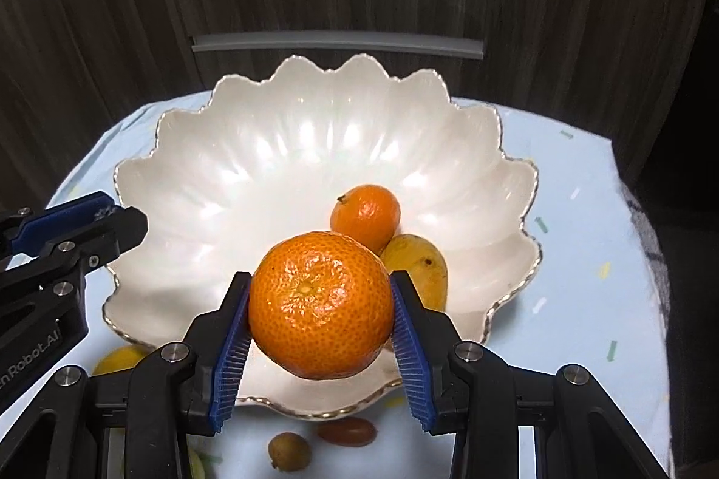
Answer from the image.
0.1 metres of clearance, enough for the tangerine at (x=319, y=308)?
yes
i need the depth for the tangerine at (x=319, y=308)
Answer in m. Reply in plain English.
From where the picture was taken, the tangerine at (x=319, y=308) is about 0.093 metres away.
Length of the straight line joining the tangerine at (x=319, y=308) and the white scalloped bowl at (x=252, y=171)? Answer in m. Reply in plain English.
The tangerine at (x=319, y=308) and the white scalloped bowl at (x=252, y=171) sit about 0.234 metres from each other.
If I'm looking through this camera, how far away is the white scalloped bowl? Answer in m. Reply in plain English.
The white scalloped bowl has a depth from the camera of 0.316 metres.
